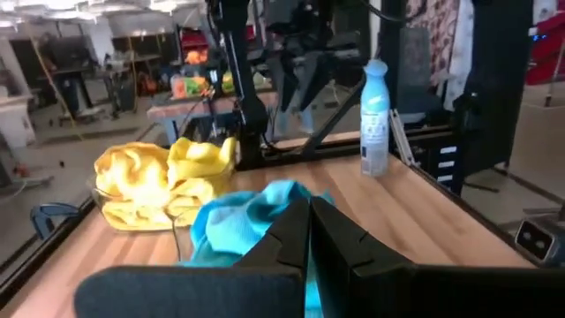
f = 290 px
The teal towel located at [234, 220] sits 30 centimeters from the camera.
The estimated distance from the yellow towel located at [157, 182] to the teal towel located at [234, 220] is 26 centimeters.
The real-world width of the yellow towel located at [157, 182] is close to 14 centimeters.
